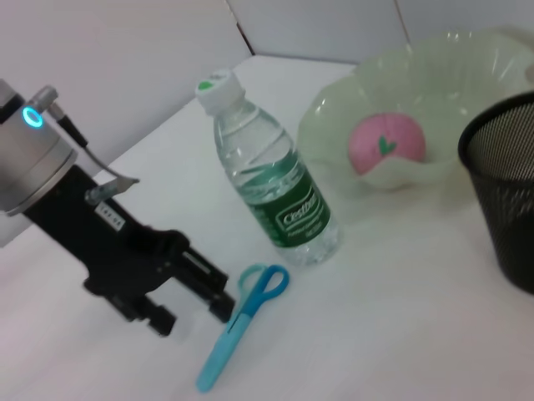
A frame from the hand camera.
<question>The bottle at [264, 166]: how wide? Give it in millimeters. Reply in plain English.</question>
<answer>The span of the bottle at [264, 166] from edge to edge is 53 millimetres.</answer>
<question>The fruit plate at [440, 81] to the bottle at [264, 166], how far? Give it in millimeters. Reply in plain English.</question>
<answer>The real-world distance between the fruit plate at [440, 81] and the bottle at [264, 166] is approximately 263 millimetres.</answer>
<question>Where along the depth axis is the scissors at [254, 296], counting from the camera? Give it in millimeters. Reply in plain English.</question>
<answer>Along the camera's viewing axis, the scissors at [254, 296] is 424 millimetres out.</answer>
